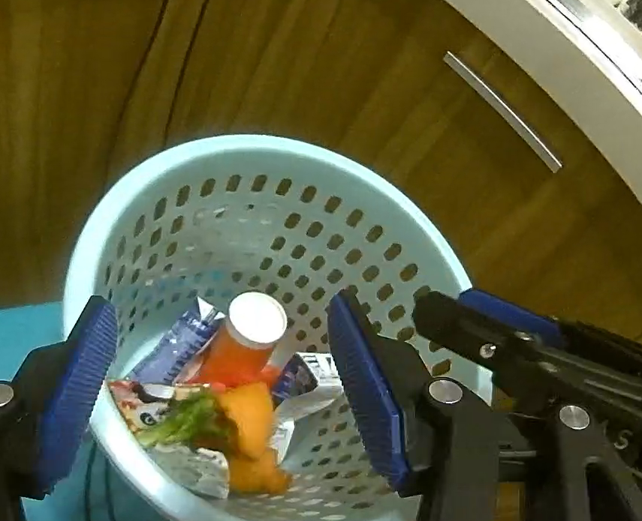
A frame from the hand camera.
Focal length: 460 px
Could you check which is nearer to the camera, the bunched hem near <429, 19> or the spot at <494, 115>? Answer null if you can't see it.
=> null
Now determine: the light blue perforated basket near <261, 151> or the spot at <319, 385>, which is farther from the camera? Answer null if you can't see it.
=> spot at <319, 385>
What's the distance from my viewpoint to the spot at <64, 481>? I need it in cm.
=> 34.4
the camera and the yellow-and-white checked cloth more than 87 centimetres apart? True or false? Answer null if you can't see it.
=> null
